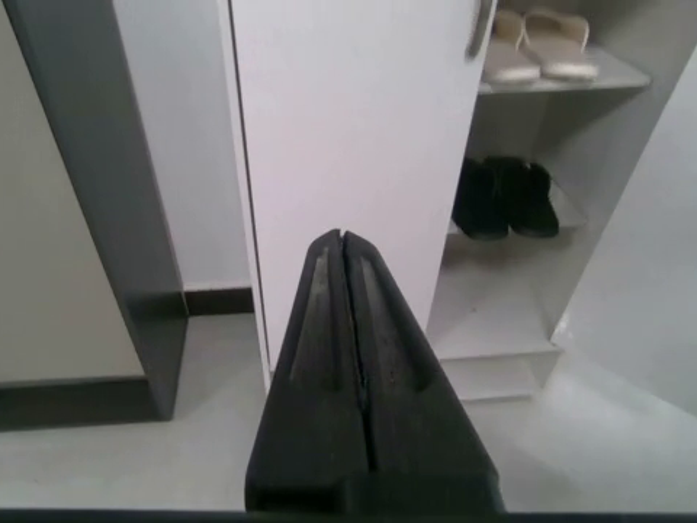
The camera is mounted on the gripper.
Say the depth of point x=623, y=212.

about 64.5 cm

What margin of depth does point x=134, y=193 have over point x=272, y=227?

about 10.8 cm

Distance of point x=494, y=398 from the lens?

about 91.3 cm

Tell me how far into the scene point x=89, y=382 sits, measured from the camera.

about 72.4 cm

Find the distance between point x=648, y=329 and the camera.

about 70.7 cm

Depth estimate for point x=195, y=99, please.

about 73.0 cm

